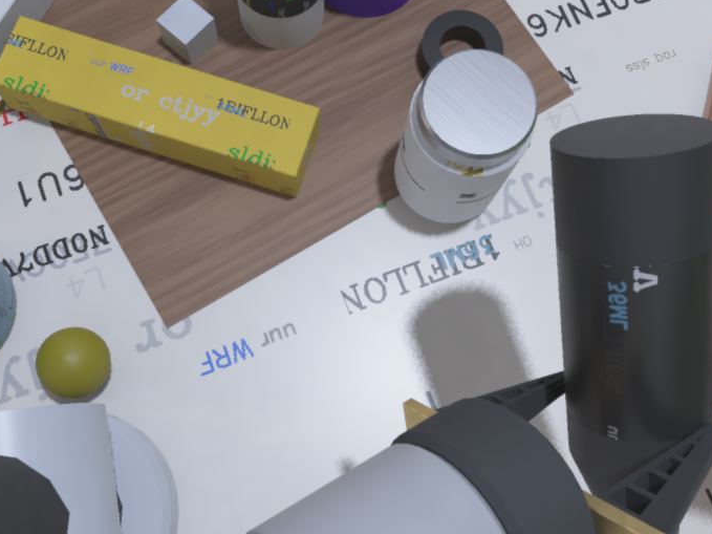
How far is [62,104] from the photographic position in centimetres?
49.1

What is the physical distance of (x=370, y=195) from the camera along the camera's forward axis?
528 millimetres

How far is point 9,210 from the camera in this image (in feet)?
1.68

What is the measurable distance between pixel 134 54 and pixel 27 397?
22.6cm

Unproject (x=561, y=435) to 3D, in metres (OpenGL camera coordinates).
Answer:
(0.130, -0.107, -0.496)

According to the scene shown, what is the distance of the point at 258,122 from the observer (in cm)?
49.4

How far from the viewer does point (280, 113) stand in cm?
49.6

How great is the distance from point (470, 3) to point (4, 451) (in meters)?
0.42

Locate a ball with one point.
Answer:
(72, 362)

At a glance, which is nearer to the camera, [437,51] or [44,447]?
[44,447]

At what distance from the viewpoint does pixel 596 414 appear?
1.022ft

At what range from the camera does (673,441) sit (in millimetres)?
303

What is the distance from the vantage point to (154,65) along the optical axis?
0.50 meters

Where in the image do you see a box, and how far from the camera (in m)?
(157,105), 0.493 m

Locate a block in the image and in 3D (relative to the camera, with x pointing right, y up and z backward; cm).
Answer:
(188,28), at (-11.2, 15.9, -52.1)

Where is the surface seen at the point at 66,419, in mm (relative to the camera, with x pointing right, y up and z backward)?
(-135, -71, -364)

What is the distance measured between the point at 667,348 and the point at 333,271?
0.26 meters

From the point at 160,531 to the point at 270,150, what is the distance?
233 millimetres

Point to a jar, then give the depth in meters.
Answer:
(465,134), 0.420 meters
